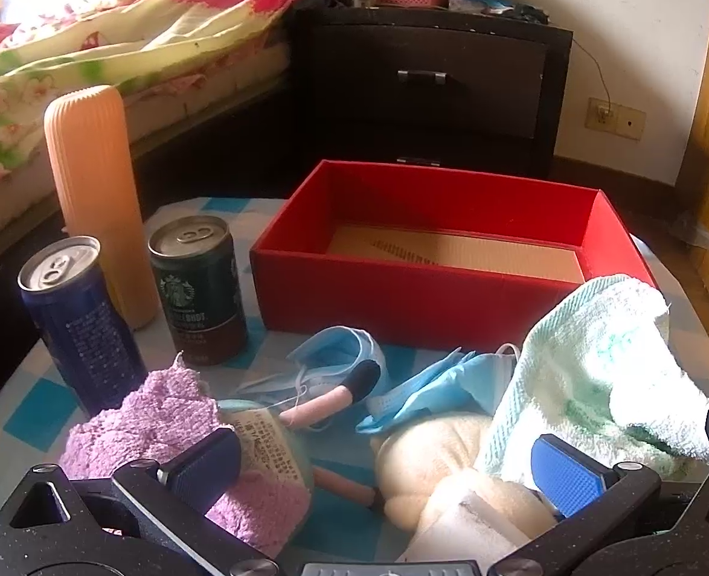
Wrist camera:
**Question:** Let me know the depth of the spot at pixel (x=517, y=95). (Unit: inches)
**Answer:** The depth is 29.2 in.

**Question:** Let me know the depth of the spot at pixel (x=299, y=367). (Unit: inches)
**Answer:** The depth is 10.6 in.

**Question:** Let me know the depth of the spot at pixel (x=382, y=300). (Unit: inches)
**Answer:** The depth is 11.7 in.

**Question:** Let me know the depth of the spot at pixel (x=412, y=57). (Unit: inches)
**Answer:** The depth is 30.1 in.

